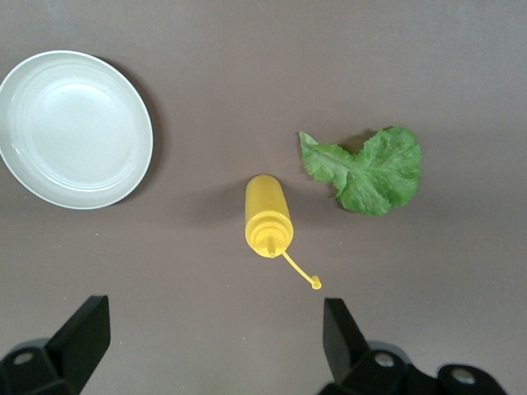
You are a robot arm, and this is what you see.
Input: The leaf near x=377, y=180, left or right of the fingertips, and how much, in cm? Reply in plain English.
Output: For the fingers to line up with the leaf near x=377, y=180, the hand should shift 18.7 cm right.
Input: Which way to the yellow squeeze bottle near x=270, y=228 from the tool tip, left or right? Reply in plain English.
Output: To center on the yellow squeeze bottle near x=270, y=228, the arm must translate right.
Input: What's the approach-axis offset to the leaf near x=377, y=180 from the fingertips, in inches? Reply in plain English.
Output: The forward distance from the fingertips along the gripper's pointing direction to the leaf near x=377, y=180 is 12.4 in.
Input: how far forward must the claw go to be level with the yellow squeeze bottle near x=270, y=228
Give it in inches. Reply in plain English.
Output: Only counting the approach direction, the yellow squeeze bottle near x=270, y=228 is forward of the fingertip plane by 7.2 in.
